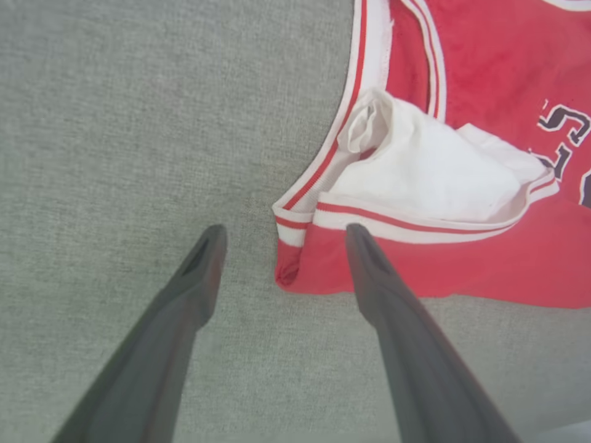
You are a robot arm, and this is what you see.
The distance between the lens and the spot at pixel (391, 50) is 167 millimeters.
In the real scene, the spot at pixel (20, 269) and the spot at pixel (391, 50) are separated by 215 millimeters, point to point.
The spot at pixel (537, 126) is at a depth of 203 millimeters.
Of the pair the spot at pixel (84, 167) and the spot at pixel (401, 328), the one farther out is the spot at pixel (84, 167).
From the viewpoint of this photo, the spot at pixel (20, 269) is 128 millimeters away.
